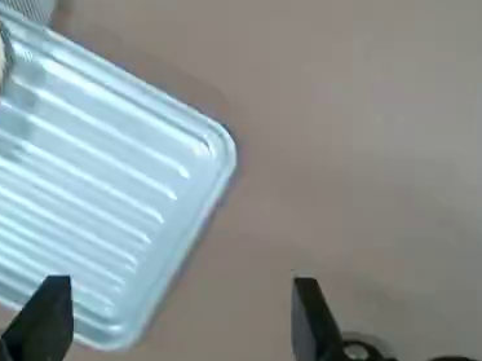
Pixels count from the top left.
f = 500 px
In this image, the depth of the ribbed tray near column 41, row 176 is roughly 0.37m.
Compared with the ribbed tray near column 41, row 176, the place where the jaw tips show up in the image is lower.
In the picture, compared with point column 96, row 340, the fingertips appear higher.
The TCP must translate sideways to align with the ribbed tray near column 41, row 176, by 0.12m left.
